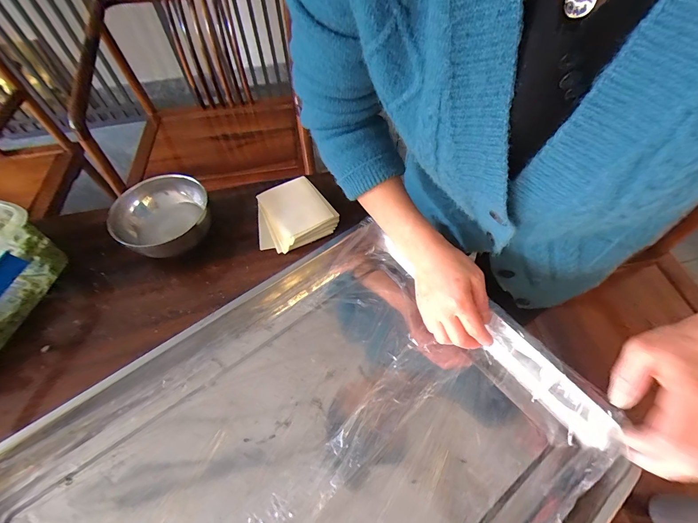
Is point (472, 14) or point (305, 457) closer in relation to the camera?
point (472, 14)

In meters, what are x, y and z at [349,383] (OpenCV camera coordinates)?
(0.001, 0.146, 0.385)

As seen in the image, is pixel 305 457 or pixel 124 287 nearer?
pixel 305 457

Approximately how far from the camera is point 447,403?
14.30 inches

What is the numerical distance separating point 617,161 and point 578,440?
292 mm

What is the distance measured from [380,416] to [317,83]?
359mm

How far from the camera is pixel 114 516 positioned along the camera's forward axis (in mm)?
316

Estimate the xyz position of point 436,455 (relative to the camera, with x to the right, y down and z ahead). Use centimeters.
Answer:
(9.3, 20.6, 34.1)

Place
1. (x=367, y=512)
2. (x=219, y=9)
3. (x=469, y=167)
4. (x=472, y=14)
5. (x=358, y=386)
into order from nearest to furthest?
1. (x=472, y=14)
2. (x=469, y=167)
3. (x=367, y=512)
4. (x=358, y=386)
5. (x=219, y=9)

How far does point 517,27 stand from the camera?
172 mm

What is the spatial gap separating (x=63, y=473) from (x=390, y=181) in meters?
0.472

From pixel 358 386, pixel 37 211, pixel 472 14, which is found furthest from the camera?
pixel 37 211

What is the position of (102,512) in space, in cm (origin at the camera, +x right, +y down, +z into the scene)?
(-24.4, 24.8, 31.8)

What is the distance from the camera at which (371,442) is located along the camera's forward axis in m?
0.343

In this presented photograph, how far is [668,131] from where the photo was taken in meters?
0.167

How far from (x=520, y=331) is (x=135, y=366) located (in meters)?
0.439

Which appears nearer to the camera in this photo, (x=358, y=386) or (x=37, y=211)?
(x=358, y=386)

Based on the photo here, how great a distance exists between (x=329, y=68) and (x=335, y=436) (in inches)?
14.74

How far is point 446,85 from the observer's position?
0.676 feet

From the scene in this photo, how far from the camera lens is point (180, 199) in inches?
20.65

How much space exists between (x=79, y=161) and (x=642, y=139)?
1.473 metres

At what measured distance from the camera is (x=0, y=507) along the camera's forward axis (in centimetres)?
32.5

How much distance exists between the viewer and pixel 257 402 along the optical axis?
37.9 centimetres
